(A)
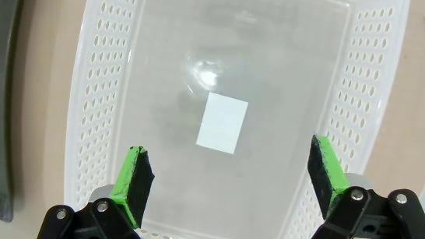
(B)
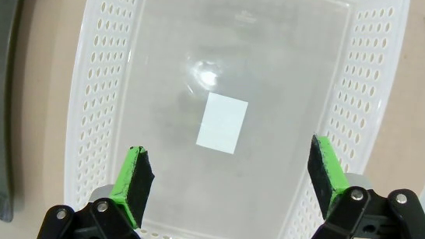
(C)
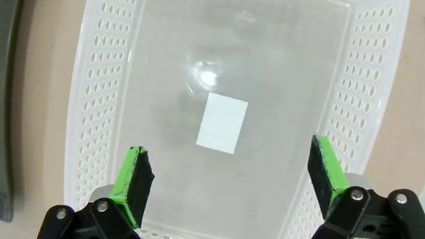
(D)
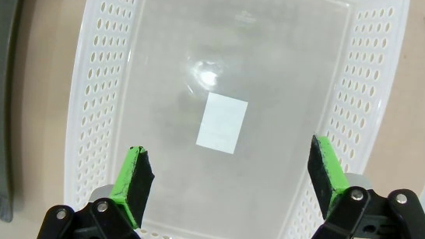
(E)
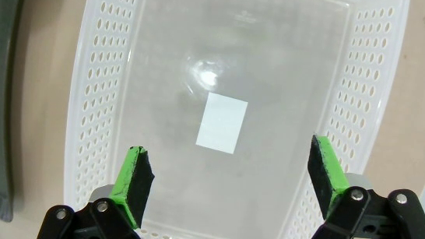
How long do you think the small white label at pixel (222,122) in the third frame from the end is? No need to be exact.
Around 51 millimetres long.
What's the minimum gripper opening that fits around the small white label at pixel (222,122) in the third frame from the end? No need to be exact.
Around 36 millimetres, I'd say.
